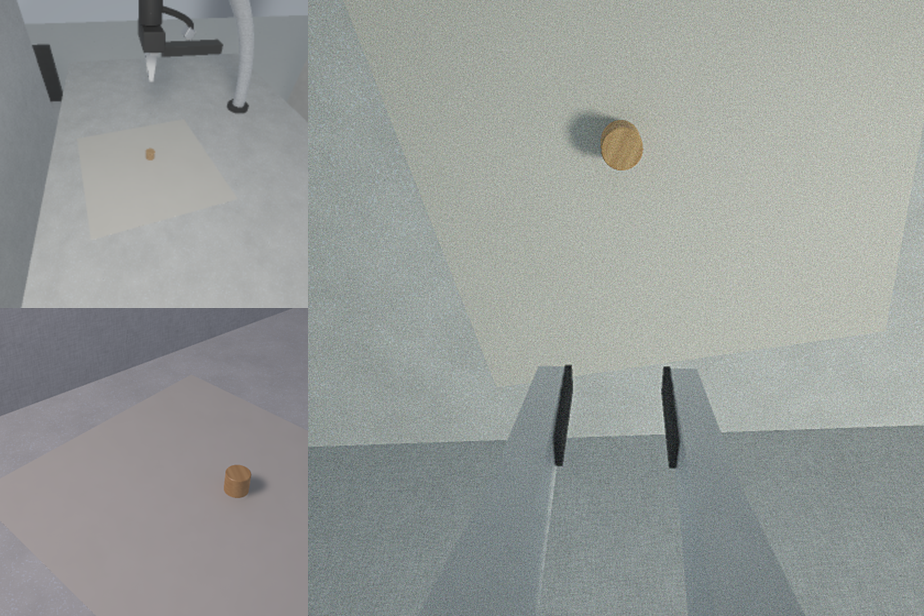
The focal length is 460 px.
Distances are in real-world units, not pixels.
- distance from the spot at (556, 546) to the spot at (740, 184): 20 inches
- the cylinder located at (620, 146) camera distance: 14 inches
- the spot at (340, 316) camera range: 18 inches
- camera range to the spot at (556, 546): 24 inches
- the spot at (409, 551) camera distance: 24 inches
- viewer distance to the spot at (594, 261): 17 inches
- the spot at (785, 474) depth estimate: 28 inches
